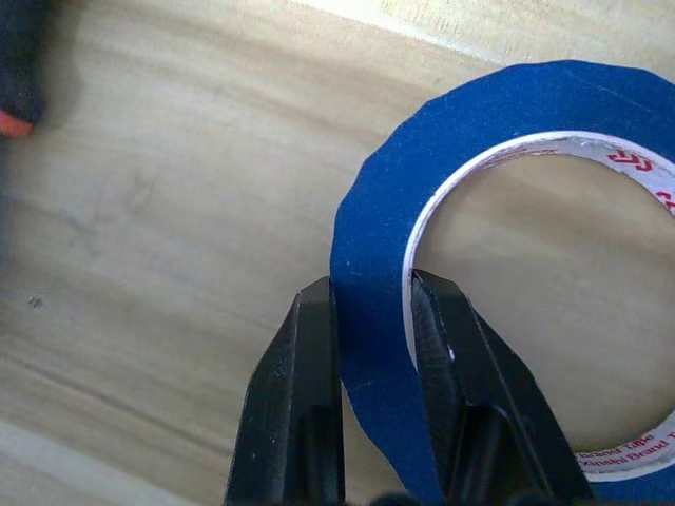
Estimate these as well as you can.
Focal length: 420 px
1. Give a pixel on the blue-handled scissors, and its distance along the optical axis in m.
no blue-handled scissors in view
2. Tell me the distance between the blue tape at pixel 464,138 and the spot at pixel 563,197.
0.034 meters
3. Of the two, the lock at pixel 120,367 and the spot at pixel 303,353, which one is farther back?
lock not visible
